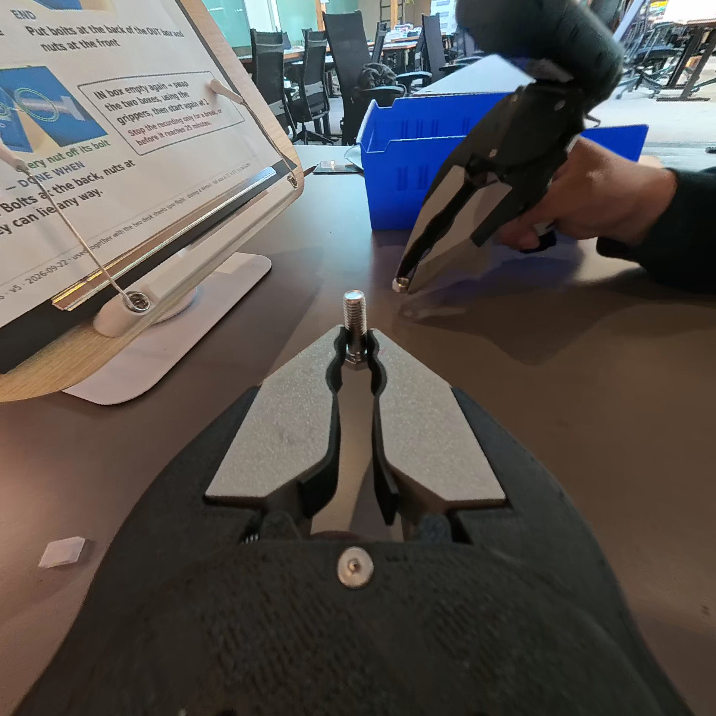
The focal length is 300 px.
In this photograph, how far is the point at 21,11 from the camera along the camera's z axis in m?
0.157

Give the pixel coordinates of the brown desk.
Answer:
[503,426]

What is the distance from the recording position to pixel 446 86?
151.9 cm

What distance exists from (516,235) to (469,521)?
0.895 feet

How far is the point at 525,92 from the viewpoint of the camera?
211 millimetres

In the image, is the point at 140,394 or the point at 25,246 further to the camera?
the point at 140,394

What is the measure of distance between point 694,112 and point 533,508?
238.77 inches

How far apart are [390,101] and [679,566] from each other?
213.0 centimetres

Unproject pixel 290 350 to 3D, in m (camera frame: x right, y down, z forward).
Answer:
(-0.058, -0.006, 0.257)

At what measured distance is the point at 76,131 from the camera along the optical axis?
0.547 feet

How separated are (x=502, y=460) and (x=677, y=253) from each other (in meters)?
0.304

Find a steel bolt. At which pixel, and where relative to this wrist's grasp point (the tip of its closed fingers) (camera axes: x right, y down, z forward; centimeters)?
[354, 314], offset (-0.1, -0.4, -2.3)

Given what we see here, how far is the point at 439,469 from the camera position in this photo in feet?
0.230

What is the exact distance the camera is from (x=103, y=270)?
14.5 centimetres

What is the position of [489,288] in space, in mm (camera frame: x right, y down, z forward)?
(130, -69, 297)

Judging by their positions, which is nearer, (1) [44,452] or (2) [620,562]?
(2) [620,562]

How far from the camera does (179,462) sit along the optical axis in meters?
0.072

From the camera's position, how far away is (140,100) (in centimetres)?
19.8

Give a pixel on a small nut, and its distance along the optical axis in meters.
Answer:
[399, 285], 0.263 meters
